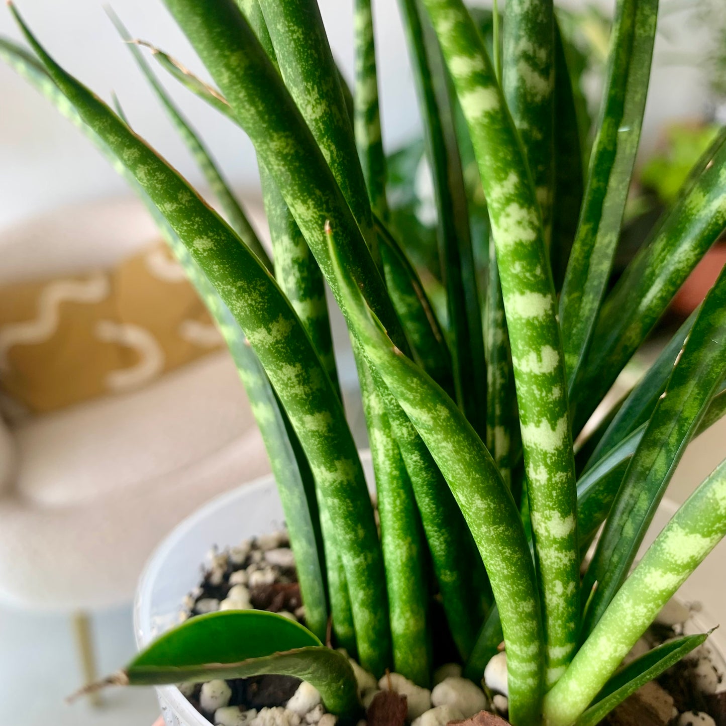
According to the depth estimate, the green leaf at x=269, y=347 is 19 centimetres from the camera.
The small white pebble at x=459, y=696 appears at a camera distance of 24 centimetres.
